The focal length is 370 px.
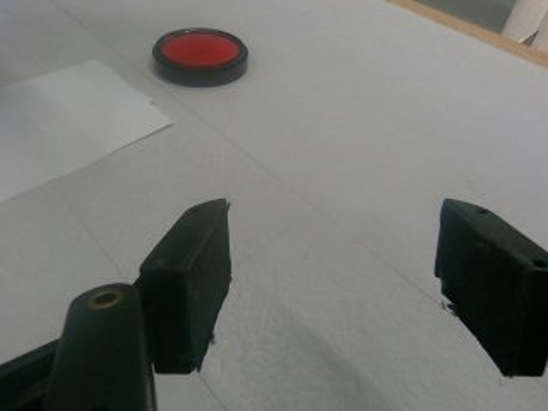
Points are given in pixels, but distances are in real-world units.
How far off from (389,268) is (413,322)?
27mm

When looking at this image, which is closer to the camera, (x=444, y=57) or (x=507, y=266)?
(x=507, y=266)

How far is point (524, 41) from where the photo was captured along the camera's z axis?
1.598 metres

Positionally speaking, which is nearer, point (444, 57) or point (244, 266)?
point (244, 266)

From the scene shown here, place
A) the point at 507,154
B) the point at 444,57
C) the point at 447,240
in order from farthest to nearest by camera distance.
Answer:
the point at 444,57 > the point at 507,154 > the point at 447,240

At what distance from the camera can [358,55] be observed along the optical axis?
315mm

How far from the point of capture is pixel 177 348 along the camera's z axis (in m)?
0.071

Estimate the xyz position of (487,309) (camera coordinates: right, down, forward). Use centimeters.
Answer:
(4.5, 2.2, 7.5)

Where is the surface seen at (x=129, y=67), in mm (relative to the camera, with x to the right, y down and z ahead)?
(-104, -100, 277)

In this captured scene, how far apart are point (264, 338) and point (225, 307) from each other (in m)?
0.021

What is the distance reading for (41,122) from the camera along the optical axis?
22.9cm

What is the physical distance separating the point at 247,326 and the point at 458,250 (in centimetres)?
9.2

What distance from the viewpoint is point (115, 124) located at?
0.232m

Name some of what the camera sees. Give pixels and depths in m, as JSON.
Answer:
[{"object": "red disc", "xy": [199, 53], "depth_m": 0.275}]

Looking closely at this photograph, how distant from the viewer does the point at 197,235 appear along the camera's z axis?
0.263 ft

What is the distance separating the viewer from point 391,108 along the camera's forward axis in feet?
0.858

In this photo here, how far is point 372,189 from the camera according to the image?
20.5 centimetres

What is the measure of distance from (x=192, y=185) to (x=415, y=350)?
0.132 metres
